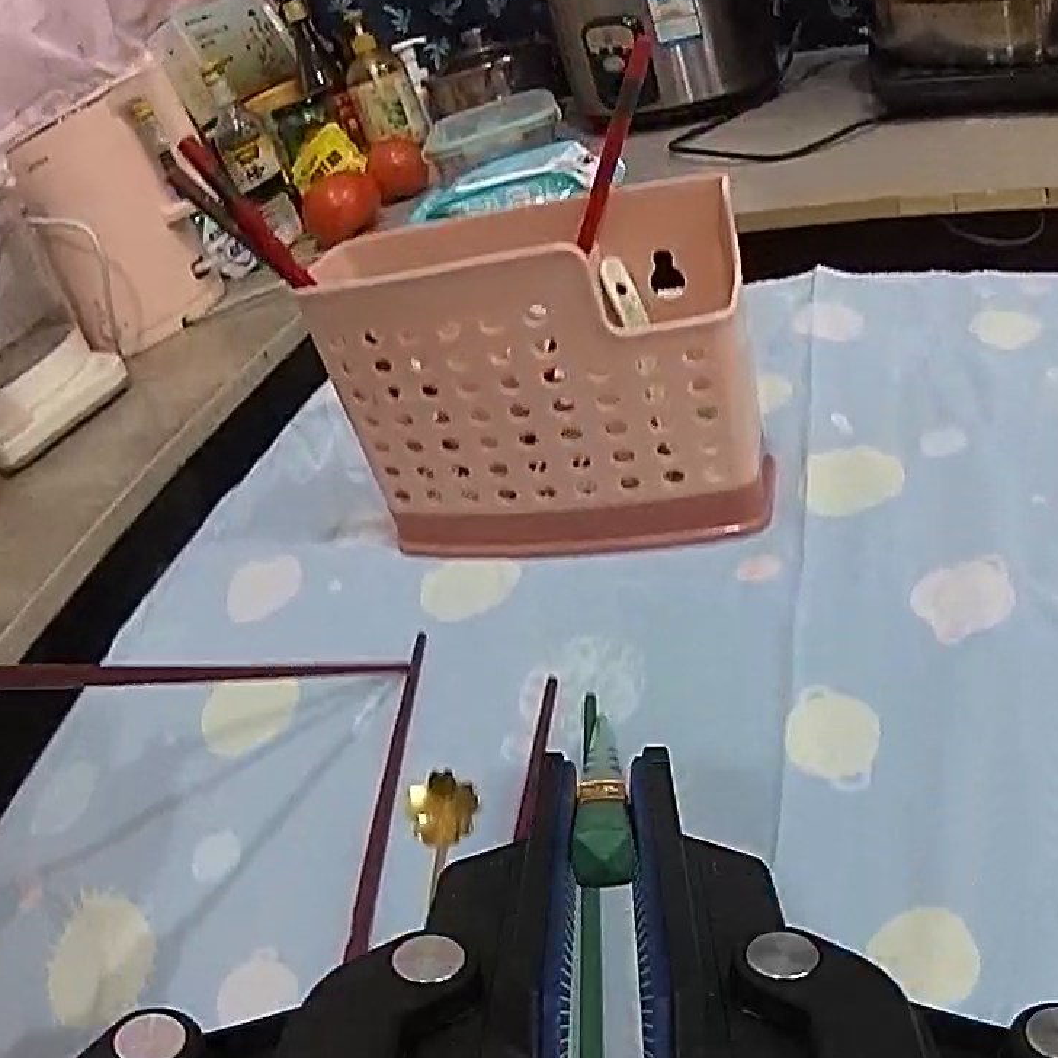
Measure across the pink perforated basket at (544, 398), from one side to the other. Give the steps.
Physical size ~ 15.8 cm
Edge pixels: (509, 211), (562, 552)
Apparent size = sqrt((562 - 509)**2 + (552 - 211)**2) = 345 px
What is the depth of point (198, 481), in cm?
57.0
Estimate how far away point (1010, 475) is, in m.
0.376
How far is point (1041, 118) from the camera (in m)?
0.694
